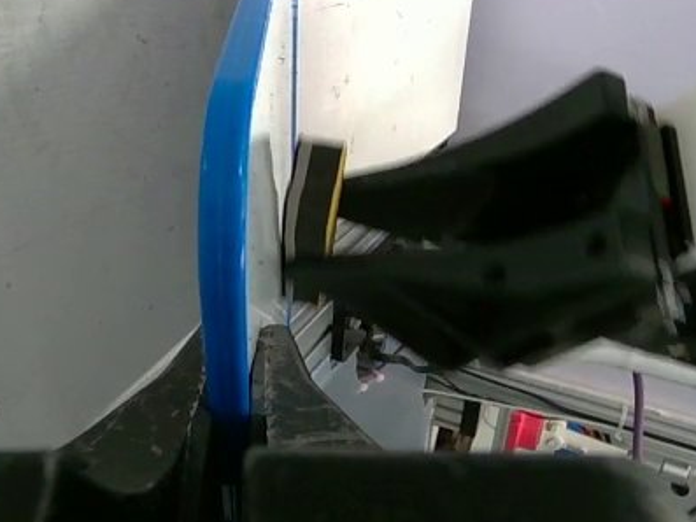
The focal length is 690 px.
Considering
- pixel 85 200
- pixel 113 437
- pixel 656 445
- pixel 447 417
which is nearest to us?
pixel 113 437

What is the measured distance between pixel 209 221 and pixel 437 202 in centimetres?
19.6

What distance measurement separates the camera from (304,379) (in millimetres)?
108

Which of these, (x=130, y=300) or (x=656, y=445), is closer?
(x=130, y=300)

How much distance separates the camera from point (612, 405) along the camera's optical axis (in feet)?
2.928

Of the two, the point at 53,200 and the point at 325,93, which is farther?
the point at 325,93

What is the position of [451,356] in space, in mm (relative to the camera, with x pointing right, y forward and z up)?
(39, 272, -37)

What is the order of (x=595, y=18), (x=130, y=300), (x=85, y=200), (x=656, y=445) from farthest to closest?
1. (x=656, y=445)
2. (x=595, y=18)
3. (x=130, y=300)
4. (x=85, y=200)

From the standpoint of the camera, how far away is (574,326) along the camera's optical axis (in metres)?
0.230

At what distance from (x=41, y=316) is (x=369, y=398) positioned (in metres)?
0.498

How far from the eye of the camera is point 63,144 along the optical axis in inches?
9.33

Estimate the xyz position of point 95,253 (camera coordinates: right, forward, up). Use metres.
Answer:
(-0.101, 0.267, 0.003)

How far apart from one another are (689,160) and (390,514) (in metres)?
0.219

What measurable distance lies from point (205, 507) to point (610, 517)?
6.7 centimetres

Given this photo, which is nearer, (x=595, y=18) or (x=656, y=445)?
(x=595, y=18)

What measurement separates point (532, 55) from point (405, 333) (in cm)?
60.2

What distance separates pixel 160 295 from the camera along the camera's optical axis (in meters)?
0.316

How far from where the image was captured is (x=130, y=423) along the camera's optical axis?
8.7 cm

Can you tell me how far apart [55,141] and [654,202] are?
0.197 metres

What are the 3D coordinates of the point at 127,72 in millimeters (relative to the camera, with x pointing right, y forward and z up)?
(-86, 261, 74)

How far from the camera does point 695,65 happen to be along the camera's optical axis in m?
0.736

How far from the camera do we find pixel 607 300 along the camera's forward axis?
0.700ft

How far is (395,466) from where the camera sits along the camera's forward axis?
34 millimetres
